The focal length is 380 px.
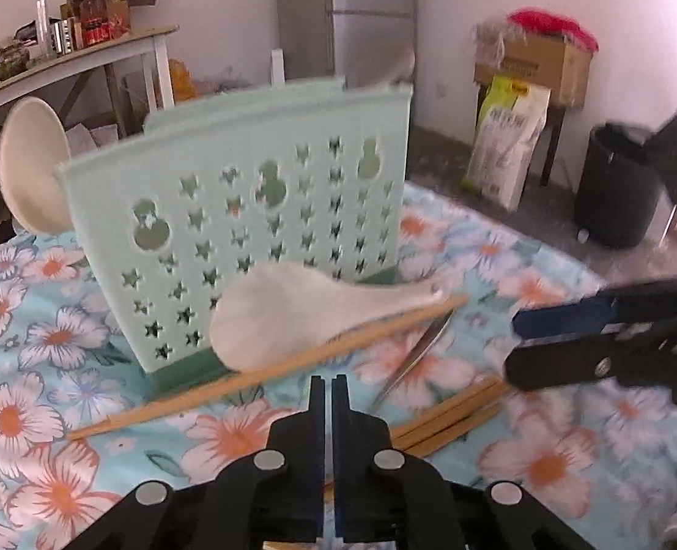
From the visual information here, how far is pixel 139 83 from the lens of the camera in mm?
1612

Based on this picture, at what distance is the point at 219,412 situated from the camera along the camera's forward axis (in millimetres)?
174

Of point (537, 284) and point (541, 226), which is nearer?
point (537, 284)

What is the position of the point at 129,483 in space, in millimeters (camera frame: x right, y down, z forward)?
(-97, 96, 135)

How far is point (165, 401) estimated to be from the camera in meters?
0.174

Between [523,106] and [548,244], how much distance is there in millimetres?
546

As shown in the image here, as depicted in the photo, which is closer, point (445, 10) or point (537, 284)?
point (537, 284)

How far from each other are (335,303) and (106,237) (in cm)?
12.3

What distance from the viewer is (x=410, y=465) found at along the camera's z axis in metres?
0.072

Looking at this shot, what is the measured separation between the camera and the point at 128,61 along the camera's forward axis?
1.523 meters

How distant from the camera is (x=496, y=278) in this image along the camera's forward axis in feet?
0.861

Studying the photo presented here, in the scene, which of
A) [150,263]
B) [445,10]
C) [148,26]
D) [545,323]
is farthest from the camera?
[445,10]

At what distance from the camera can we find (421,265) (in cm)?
27.5

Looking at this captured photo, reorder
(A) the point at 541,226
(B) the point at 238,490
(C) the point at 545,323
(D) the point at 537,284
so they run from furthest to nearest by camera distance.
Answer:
(A) the point at 541,226, (D) the point at 537,284, (C) the point at 545,323, (B) the point at 238,490

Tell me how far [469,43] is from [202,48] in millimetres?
1429

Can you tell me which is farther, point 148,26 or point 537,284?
point 148,26

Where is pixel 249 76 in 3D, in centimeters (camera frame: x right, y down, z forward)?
(-52.9, -121.1, 200.9)

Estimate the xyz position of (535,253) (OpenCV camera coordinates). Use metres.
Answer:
(0.166, -0.020, 0.287)

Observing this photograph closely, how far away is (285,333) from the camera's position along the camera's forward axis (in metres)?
0.197

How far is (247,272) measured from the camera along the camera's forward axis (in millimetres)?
185

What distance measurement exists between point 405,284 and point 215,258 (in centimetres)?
13.8

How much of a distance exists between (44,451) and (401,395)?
19.8 cm

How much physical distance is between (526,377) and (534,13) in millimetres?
1689
